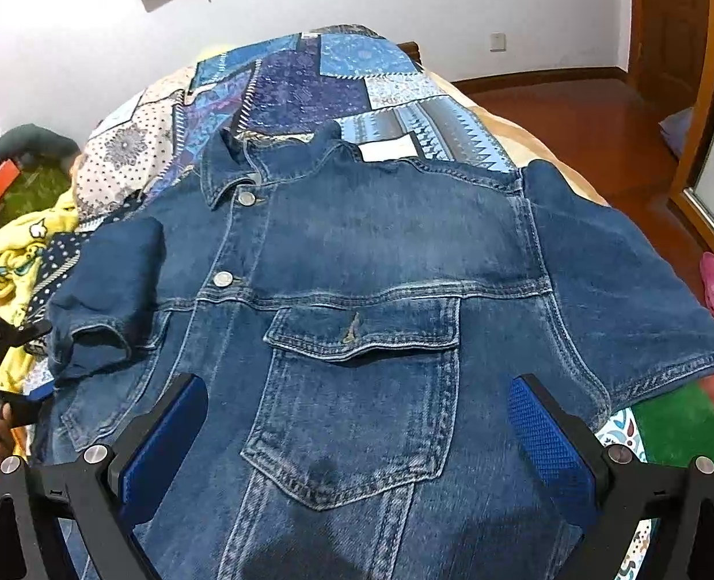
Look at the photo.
Say whether the surface at (593, 34) sits closer to the lens than the surface at (71, 269) does.
No
Is the surface at (415, 522) nearer to the camera than the blue denim short-sleeved jacket at (365, 267), or the other way round? Answer "None" if you can't see it.
surface at (415, 522)
Give the pixel coordinates of a blue patchwork quilt. Answer "None" if you can't see it.
(342, 83)
Distance of the surface at (441, 241) relative to the surface at (431, 73) in cm?
53
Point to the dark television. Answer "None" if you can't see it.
None
Find a chest pocket and give the pixel. Answer "None" if you can't see it.
(354, 416)
